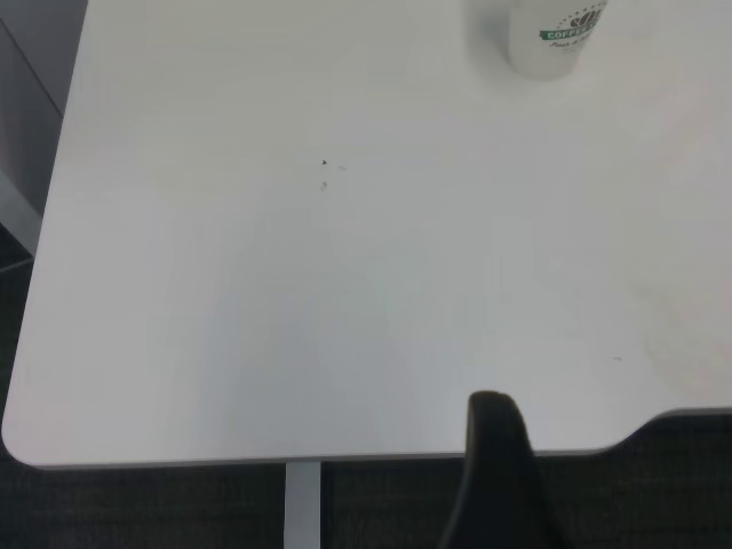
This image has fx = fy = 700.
The camera sees the cup at pixel 551,34 at a depth of 0.560 meters.
Along the camera's viewing axis, the table at pixel 230,344 is 0.501 meters out.
Measured in 3D, the distance from the table at pixel 230,344 to the cup at pixel 551,34 is 0.348 meters.
Looking at point 419,504 and point 492,39, the one further back is point 419,504.
The z-distance from the camera to point 254,24 is 0.640 meters.
Ranking point 166,483 and point 165,307 by depth, the farther comes out as point 166,483.
The estimated depth of point 316,181 from the camera is 0.563 meters.
The range from the camera to point 301,188 is 0.561 meters.
